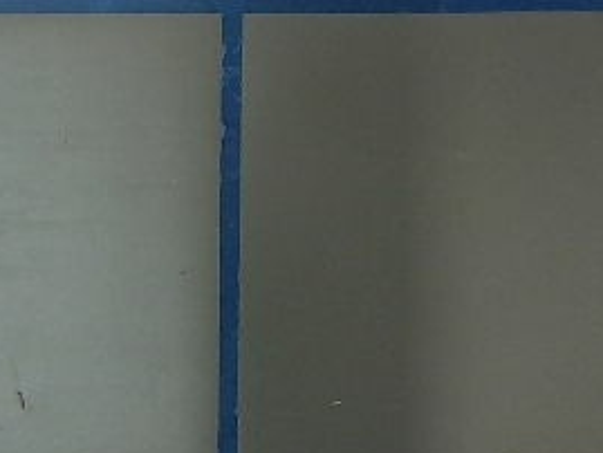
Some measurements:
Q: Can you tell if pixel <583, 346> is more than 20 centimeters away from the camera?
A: yes
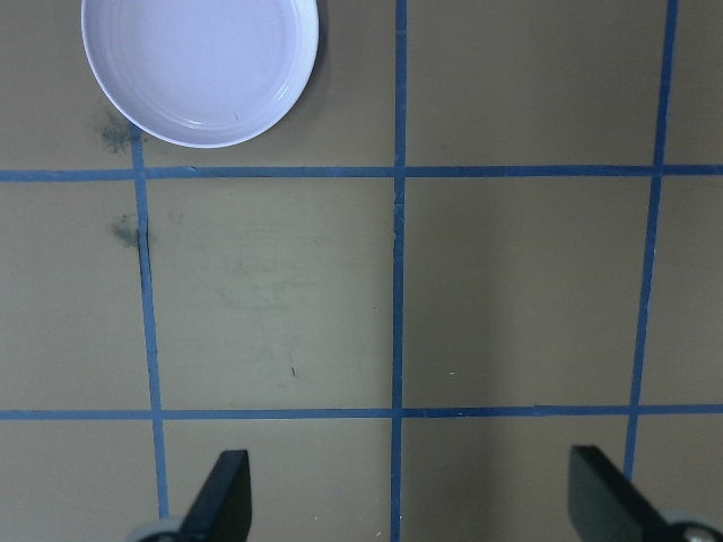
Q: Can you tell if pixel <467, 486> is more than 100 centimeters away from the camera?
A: no
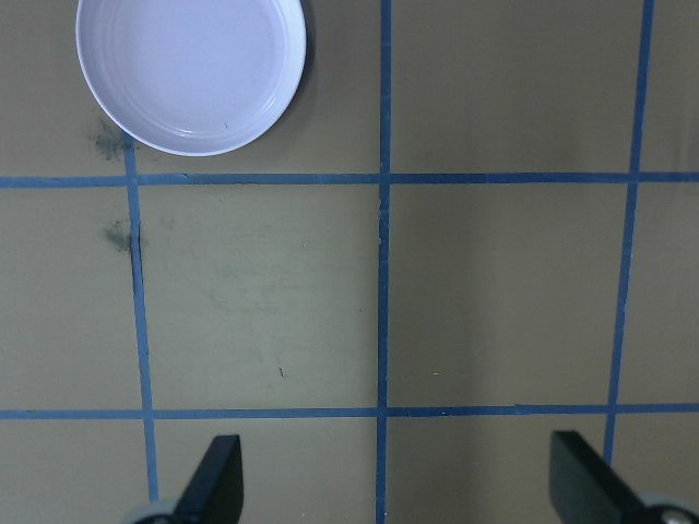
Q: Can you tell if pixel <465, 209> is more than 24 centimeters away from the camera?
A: yes
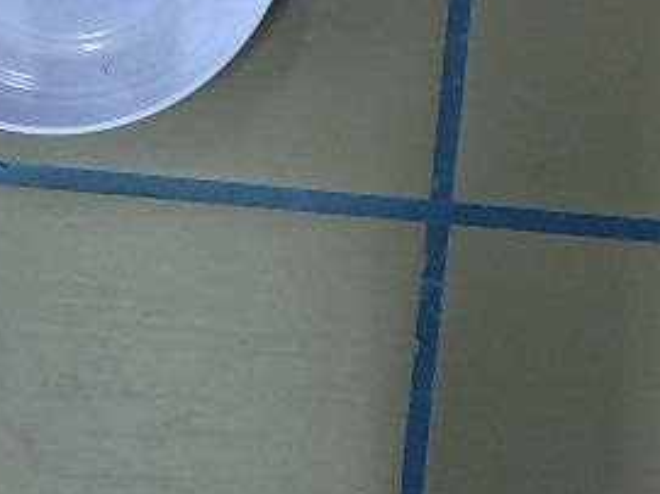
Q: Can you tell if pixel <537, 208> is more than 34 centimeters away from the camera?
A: yes
